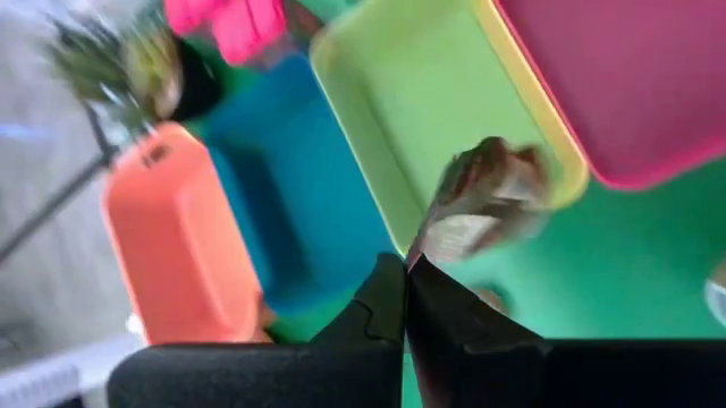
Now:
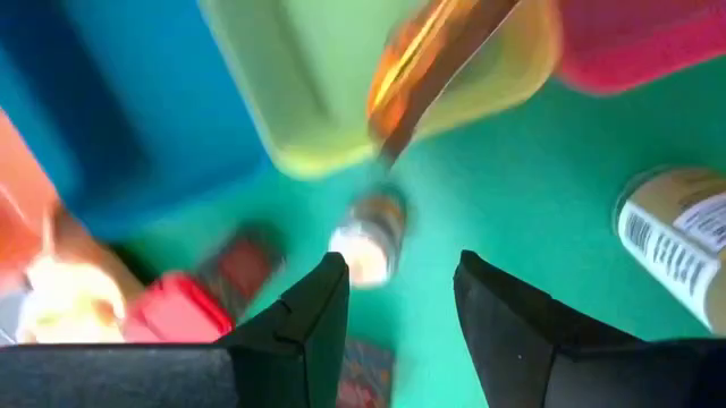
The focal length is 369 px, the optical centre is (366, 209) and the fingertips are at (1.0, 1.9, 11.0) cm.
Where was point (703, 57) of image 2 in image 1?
[704, 163]
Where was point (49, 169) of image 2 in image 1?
[258, 271]
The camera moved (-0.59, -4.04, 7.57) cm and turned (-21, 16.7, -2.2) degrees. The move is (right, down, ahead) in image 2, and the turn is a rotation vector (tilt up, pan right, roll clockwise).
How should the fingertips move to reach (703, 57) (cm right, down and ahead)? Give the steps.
Same point in image 1: (704, 163)
Lens distortion: small
With the camera's turn undone = (704, 163) rotated by (21, -16.7, 2.2) degrees = (570, 47)
Shift in x = 570 − 703 = -133 px
Pixels from centre = 570 − 366 = 204 px
Depth = (focal length × move right − pixels from centre × move ahead) / shift = (369 × (-0.59) − 204 × 7.57) / (-133) = (-217.71 − 1544.28) / (-133) = -1761.99 / (-133) = 13.2 cm
Right of the camera ≈ 12.2 cm
Down from the camera ≈ -5.5 cm
Offset = (right, down, depth) − fingertips = (12.2, -5.5, 13.2) − (1.0, 1.9, 11.0) = (11.2, -7.4, 2.2) cm
If I closed now, would that point be between the fingertips? no
